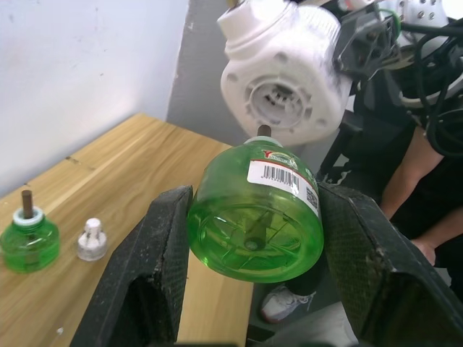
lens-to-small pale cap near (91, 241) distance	0.269 meters
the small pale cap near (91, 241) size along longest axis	0.043 meters
